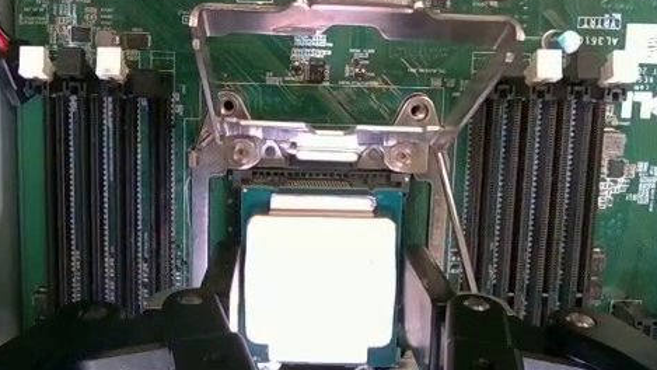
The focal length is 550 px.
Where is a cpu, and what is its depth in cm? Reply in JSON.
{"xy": [320, 288], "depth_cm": 14.6}
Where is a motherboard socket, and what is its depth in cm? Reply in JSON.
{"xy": [311, 178], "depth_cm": 16.1}
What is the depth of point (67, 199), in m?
0.165
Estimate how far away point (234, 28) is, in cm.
10.4
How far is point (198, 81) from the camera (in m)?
0.163
